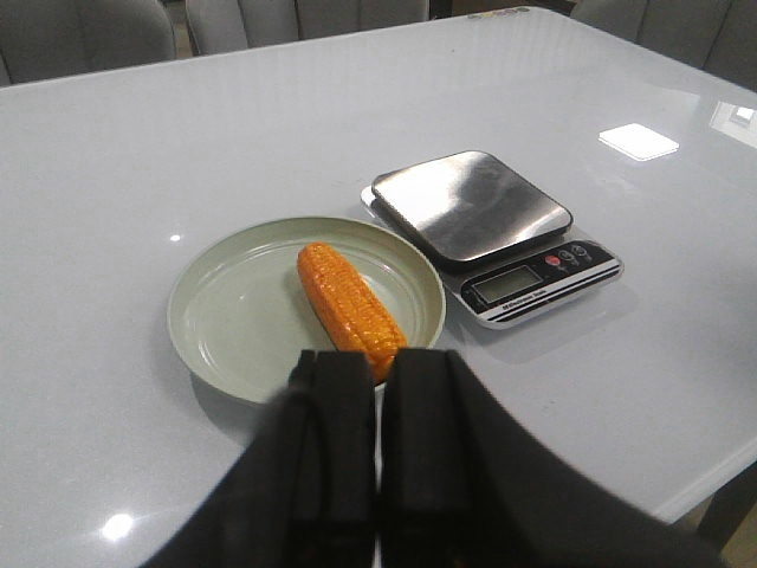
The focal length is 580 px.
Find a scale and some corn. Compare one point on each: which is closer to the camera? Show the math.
Scale: pixel (505, 249), depth ≈ 46.1 cm
Corn: pixel (358, 324), depth ≈ 37.6 cm
Compare the depths: 37.6 < 46.1
Closer: corn
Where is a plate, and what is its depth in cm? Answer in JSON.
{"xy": [243, 320], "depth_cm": 42.7}
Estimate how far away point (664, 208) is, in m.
0.584
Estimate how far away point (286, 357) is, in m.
0.401
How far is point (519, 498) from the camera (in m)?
0.068
